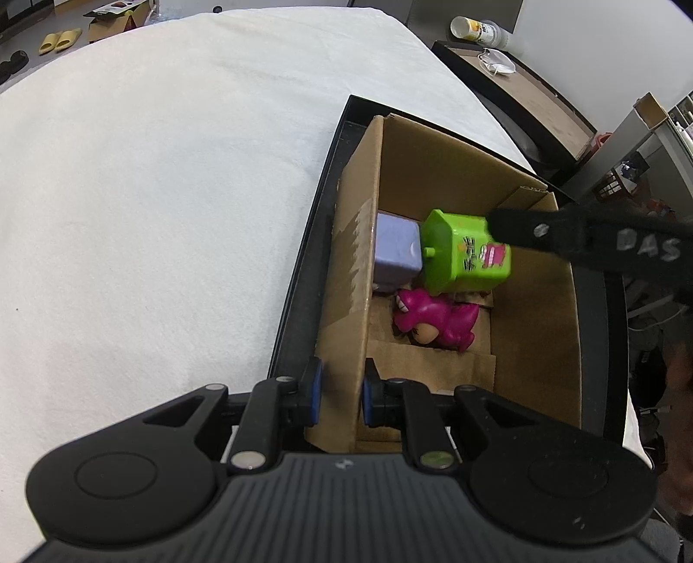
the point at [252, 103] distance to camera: 11 in
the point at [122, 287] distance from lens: 7 in
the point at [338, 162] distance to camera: 11 in
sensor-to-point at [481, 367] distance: 9 in
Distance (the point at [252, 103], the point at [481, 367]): 13 in
